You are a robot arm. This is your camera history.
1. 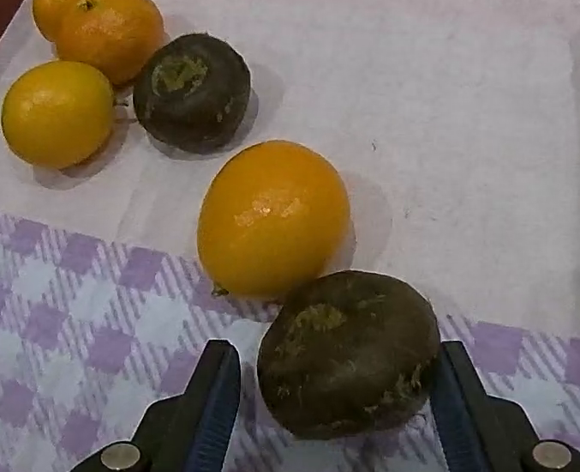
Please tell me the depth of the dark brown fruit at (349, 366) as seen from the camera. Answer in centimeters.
I'd say 9.4 cm.

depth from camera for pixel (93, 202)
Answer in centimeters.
About 16.4 cm.

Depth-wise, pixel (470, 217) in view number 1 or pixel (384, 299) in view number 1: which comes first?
Pixel (384, 299) in view number 1 is closest.

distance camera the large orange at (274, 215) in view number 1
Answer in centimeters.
11.6 cm or so.

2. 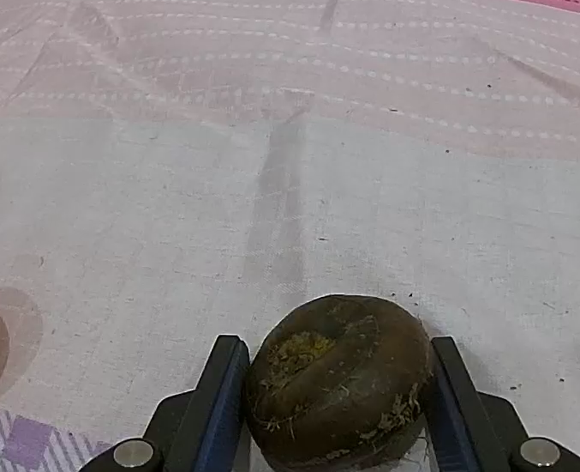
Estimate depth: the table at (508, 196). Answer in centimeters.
Looks like 15.1 cm.

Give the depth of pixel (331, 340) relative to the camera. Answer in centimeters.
Depth: 9.8 cm.

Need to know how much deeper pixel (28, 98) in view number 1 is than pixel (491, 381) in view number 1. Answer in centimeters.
Pixel (28, 98) in view number 1 sits 3.1 cm further back.

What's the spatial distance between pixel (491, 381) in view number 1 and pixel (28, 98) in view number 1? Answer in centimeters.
Best guess: 15.6 cm.

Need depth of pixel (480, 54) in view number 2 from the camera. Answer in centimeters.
About 19.7 cm.

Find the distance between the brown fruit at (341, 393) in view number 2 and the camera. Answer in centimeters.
Its depth is about 9.1 cm.

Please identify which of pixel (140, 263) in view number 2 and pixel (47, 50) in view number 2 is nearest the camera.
Pixel (140, 263) in view number 2, I think.

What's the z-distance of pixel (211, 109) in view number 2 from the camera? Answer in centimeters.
It's 18.3 cm away.

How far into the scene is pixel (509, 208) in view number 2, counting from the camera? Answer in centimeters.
Somewhere near 14.8 cm.

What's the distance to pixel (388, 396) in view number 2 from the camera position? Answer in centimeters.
I'd estimate 9.1 cm.

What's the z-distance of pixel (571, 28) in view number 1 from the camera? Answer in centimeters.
Roughly 16.0 cm.

